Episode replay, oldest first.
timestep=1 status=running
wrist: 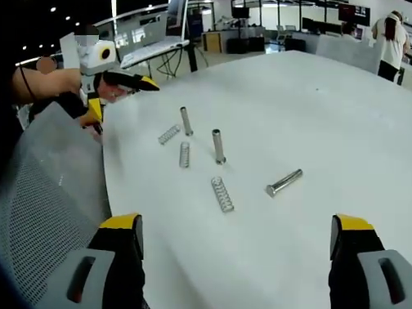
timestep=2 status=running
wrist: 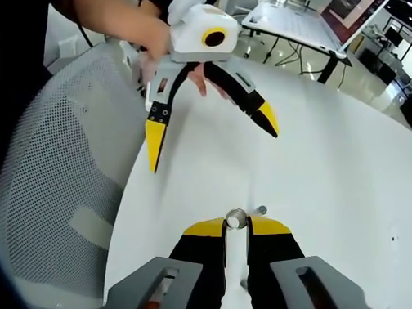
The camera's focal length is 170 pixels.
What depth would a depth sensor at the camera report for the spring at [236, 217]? 12.0 cm.
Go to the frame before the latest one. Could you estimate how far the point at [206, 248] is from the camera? 17.5 cm.
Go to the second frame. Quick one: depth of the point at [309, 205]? 24.7 cm.
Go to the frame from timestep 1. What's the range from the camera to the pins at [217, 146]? 25.3 cm.
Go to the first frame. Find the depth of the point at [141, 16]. 379.1 cm.
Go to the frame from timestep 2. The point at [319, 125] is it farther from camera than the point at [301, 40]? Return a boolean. True
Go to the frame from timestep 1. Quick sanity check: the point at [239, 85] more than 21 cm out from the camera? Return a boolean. True
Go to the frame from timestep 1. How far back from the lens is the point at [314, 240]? 15.0 cm.
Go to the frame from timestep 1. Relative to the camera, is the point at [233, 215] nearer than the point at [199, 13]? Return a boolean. True
